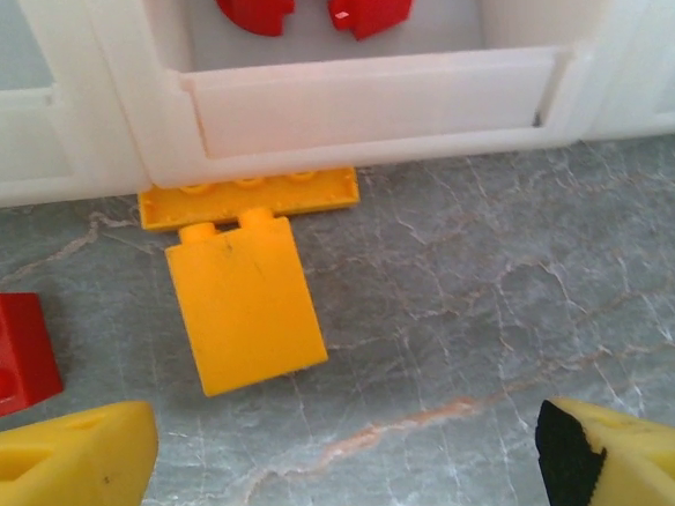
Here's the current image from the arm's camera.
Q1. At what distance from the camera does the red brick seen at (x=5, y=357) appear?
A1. About 11.7 cm.

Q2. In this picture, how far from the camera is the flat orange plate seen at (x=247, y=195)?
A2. About 13.5 cm.

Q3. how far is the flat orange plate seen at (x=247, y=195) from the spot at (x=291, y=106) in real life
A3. About 3.6 cm.

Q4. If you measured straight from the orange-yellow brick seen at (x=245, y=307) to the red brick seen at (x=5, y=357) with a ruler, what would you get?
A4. About 6.6 cm.

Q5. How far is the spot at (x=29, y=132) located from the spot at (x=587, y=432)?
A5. About 12.8 cm.

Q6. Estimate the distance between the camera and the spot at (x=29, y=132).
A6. About 10.2 cm.

